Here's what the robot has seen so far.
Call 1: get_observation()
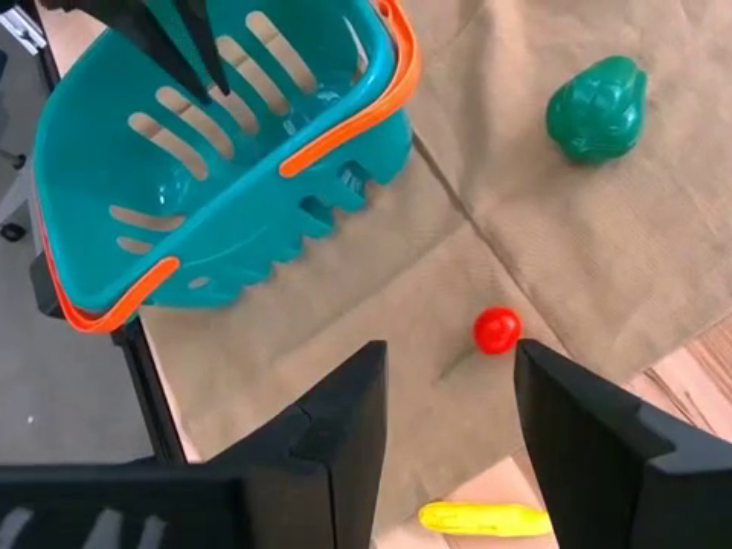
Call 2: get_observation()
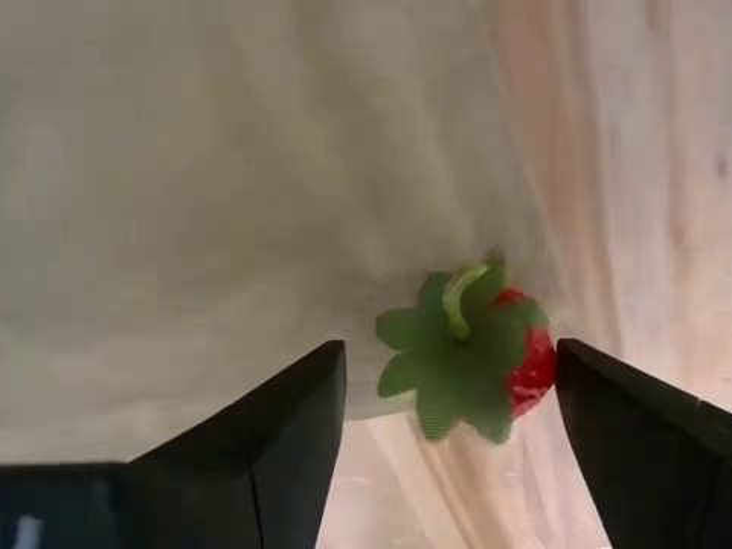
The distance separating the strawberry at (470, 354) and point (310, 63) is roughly 6.9 centimeters.
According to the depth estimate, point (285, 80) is 10.3 centimeters from the camera.
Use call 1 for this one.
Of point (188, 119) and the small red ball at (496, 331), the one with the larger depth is point (188, 119).
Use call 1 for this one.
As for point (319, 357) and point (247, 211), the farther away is point (319, 357).
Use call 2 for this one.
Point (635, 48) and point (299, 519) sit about 10.3 centimeters from each other.
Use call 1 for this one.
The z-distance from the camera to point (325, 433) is 6.6 centimeters.
